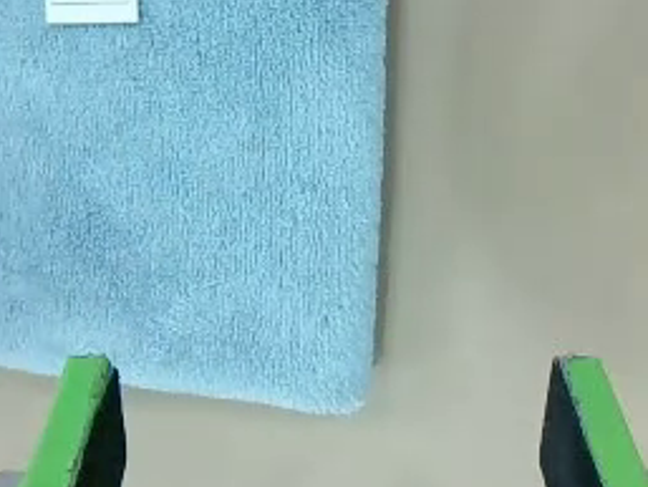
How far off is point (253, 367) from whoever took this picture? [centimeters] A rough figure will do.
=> I'd say 28 cm.
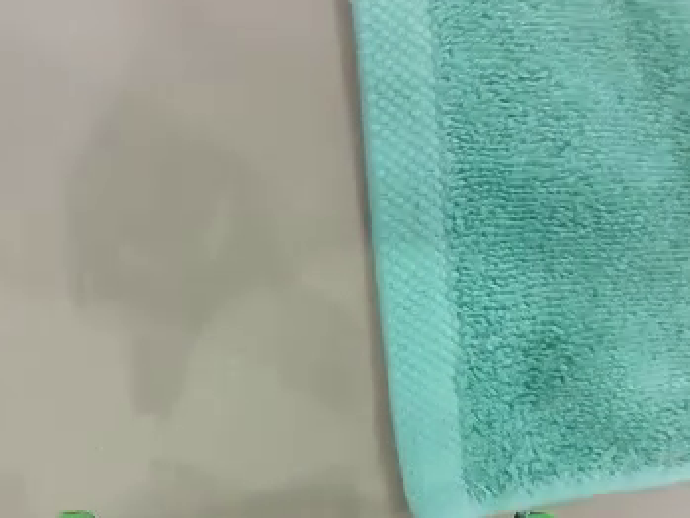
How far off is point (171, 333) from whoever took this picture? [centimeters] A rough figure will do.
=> I'd say 16 cm.
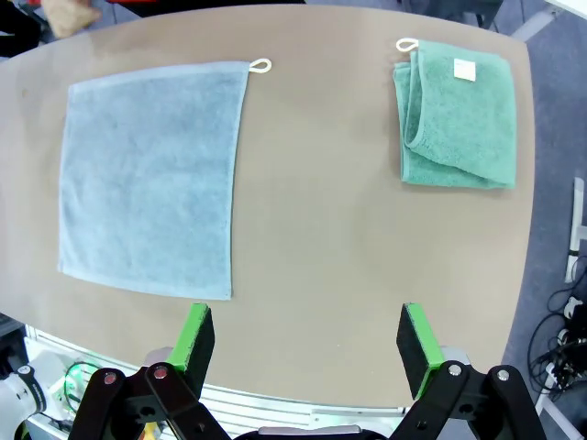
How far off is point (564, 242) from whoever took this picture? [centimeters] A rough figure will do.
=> I'd say 123 cm.
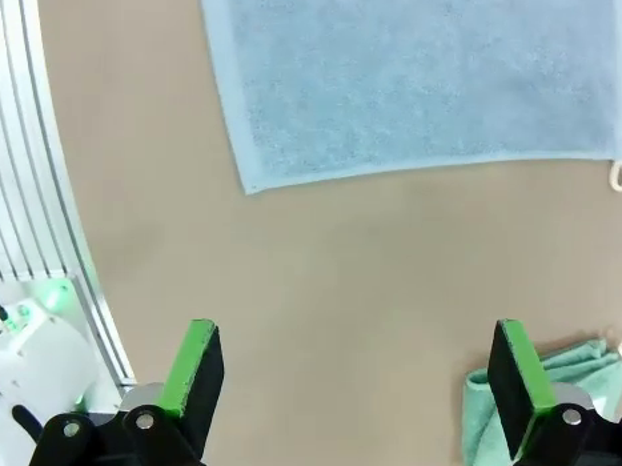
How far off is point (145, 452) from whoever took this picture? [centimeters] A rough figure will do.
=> I'd say 9 cm.
